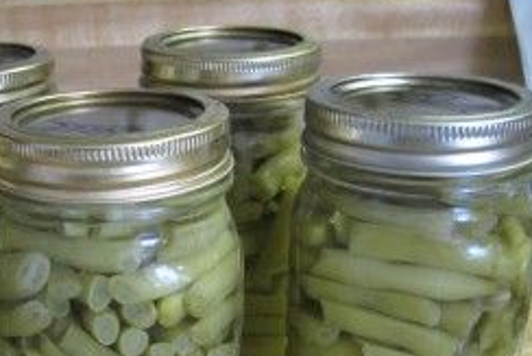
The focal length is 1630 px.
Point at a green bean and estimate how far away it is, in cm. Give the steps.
Location: (402, 276)
Edges: (315, 265), (493, 291)
Apparent size = sqrt((493 - 315)**2 + (291 - 265)**2) = 180 px
Physical size ~ 5.7 cm
Distance from the camera = focal length * physical size / apparent size = 1630 * 5.7 / 180 = 51.6 cm
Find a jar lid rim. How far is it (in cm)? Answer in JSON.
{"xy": [424, 123], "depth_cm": 48.7}
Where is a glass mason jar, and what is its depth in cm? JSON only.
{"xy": [116, 313], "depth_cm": 50.4}
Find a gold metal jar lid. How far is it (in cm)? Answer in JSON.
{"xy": [110, 145], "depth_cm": 48.2}
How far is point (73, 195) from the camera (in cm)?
48.9
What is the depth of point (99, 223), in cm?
49.7
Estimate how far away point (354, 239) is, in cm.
51.6
